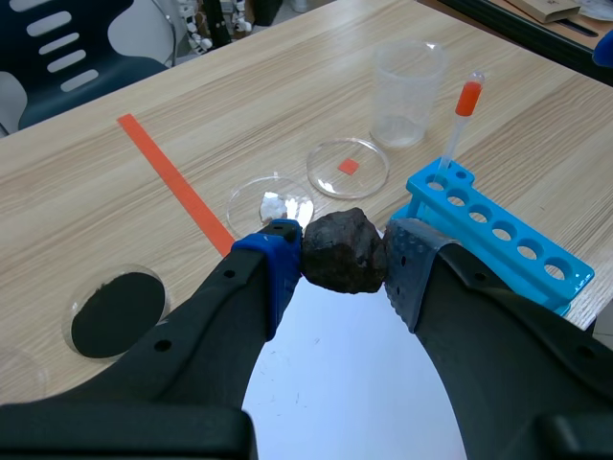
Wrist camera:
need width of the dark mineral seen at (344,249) 3.2 centimeters
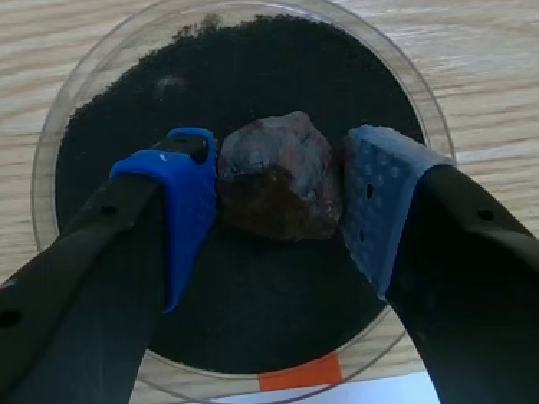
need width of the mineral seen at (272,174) 3.0 centimeters
